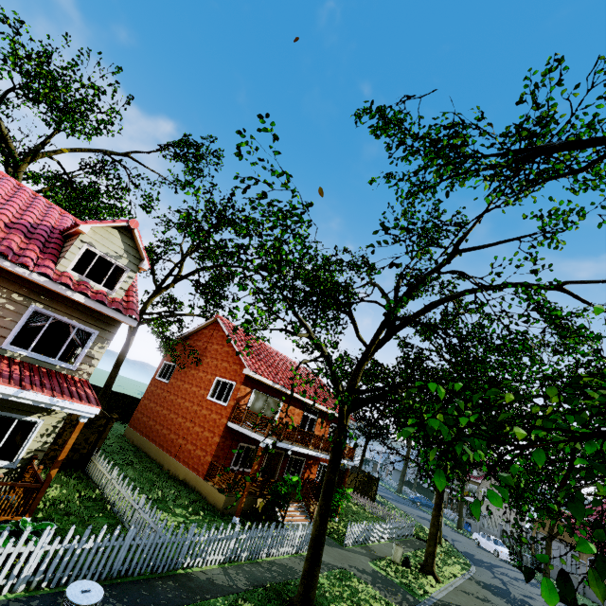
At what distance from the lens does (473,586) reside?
59.8 ft

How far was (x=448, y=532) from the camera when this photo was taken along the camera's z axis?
110 feet

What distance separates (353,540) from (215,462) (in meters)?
9.06

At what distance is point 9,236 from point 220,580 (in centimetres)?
1218

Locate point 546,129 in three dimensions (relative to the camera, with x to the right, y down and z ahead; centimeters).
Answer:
(526, -375, 654)

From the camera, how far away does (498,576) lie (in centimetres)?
2277

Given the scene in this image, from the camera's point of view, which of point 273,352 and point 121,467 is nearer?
point 121,467

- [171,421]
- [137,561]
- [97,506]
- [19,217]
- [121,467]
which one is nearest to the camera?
[137,561]

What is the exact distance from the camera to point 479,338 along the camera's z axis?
10.5 metres

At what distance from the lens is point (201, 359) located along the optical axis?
69.1 ft

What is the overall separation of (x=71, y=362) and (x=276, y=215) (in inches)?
435

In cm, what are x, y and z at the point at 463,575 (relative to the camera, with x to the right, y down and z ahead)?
(1040, 1763, 1962)

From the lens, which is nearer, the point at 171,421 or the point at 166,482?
the point at 166,482

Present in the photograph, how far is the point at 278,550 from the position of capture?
12445mm

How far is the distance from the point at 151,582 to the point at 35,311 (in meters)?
8.46

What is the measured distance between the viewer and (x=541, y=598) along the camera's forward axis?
2086 centimetres

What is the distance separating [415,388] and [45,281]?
10.7 meters

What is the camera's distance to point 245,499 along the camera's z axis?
15422mm

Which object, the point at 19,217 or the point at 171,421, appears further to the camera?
the point at 171,421

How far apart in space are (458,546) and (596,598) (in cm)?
1077

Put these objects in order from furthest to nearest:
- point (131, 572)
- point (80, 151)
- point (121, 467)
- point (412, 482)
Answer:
point (412, 482)
point (80, 151)
point (121, 467)
point (131, 572)

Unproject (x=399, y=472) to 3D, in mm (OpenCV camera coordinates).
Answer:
(22342, 39511, 70438)

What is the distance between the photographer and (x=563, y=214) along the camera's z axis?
698 centimetres
